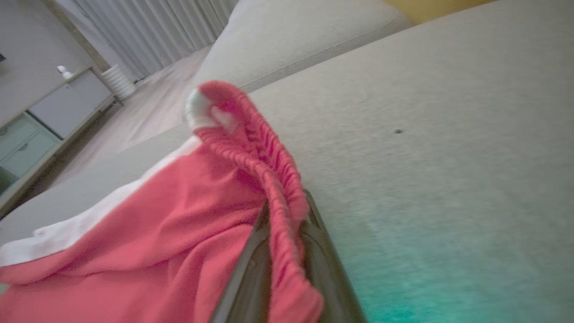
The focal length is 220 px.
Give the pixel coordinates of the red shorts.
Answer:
(156,233)

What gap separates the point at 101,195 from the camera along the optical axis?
0.847 feet

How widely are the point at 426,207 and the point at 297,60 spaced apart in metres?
0.42

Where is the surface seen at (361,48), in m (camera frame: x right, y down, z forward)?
(0.093, -0.163, 0.273)

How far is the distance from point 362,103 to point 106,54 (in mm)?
3962

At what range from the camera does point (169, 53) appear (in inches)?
124.82

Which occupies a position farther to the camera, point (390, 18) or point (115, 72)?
point (115, 72)

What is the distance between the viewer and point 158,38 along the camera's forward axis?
303.2 cm

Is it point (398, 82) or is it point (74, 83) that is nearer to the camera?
point (398, 82)

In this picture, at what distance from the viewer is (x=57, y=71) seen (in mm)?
2249

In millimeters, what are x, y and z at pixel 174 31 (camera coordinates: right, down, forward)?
(-1555, -2049, 2985)

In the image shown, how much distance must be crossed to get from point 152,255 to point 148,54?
4069 mm

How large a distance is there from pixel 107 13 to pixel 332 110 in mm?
4136

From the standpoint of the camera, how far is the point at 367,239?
0.11 meters

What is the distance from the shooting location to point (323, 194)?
0.13 m

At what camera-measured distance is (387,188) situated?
0.394 ft

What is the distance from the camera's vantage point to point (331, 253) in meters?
0.07
